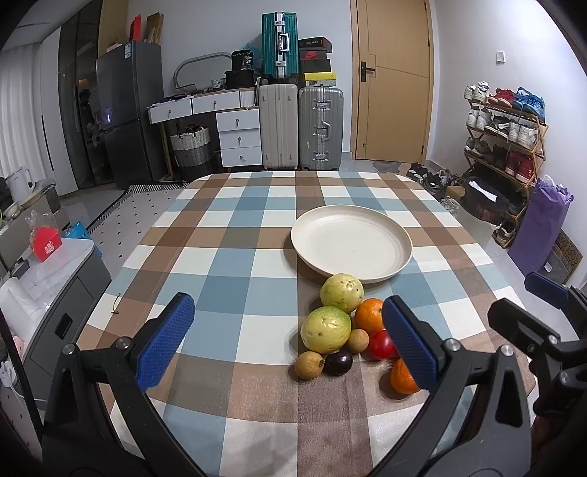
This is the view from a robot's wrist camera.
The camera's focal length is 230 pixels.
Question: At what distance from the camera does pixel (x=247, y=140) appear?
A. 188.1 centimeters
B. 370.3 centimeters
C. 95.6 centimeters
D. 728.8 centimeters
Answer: A. 188.1 centimeters

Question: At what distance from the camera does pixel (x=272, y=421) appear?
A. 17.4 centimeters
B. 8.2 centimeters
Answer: A. 17.4 centimeters

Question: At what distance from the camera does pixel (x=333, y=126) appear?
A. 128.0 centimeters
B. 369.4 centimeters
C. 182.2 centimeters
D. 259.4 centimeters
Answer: C. 182.2 centimeters

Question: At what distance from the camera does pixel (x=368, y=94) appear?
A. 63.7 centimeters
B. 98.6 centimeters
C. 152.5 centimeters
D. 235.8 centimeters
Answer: D. 235.8 centimeters

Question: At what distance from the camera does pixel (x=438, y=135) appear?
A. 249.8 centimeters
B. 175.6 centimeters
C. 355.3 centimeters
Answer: A. 249.8 centimeters

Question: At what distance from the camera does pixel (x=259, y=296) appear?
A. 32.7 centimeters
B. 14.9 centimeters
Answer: A. 32.7 centimeters

